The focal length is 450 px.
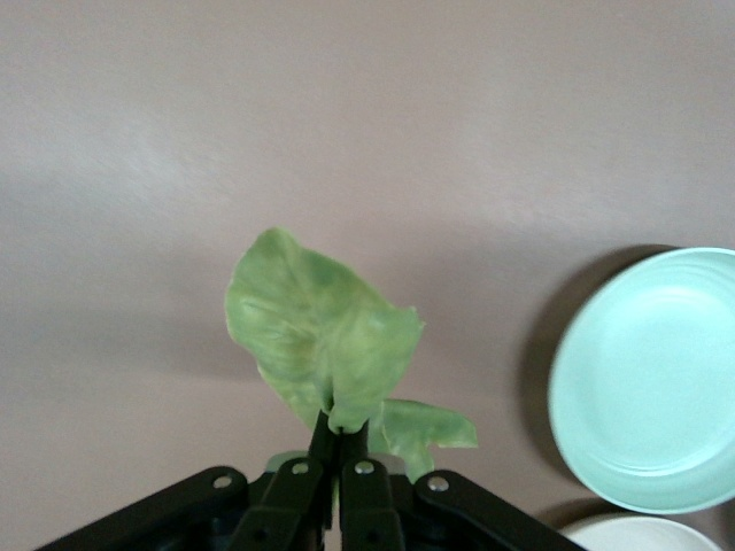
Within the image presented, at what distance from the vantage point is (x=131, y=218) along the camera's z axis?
0.283 metres

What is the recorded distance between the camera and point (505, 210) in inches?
11.91

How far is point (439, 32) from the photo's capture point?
28.0 cm

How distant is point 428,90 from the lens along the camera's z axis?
28.5cm

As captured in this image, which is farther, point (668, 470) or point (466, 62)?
point (668, 470)

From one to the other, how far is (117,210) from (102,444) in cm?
16.2

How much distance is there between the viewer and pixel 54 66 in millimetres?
265

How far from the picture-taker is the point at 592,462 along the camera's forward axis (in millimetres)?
320

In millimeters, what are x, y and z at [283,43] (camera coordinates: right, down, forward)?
(-54, -147, 274)

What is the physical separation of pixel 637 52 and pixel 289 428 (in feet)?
1.142

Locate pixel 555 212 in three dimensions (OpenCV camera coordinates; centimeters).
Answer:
(12.7, -4.7, 30.6)

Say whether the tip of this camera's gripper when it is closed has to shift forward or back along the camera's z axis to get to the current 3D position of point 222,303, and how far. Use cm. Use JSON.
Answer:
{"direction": "forward", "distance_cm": 13.2}

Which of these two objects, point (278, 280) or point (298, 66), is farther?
point (298, 66)

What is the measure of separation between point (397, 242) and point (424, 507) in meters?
0.210

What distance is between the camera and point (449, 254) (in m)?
0.304

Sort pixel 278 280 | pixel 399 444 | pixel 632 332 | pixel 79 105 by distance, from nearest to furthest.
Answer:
pixel 278 280
pixel 399 444
pixel 79 105
pixel 632 332

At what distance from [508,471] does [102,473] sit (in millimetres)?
294

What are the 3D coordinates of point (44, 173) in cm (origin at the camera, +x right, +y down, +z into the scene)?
(-20.4, -6.6, 27.5)

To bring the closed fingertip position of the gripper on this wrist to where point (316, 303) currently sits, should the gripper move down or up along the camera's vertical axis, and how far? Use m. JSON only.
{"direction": "up", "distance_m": 0.055}

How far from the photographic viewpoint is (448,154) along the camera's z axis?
0.962 feet

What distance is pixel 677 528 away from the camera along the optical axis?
334mm

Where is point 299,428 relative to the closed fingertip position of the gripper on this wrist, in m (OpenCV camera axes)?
(-0.041, 0.043, 0.152)

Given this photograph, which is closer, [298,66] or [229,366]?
[298,66]

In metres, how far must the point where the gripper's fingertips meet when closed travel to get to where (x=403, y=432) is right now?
0.026

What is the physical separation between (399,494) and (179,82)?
0.269 meters

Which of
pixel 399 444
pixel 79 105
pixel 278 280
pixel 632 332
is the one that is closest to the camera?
pixel 278 280

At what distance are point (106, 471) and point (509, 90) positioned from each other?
379 millimetres
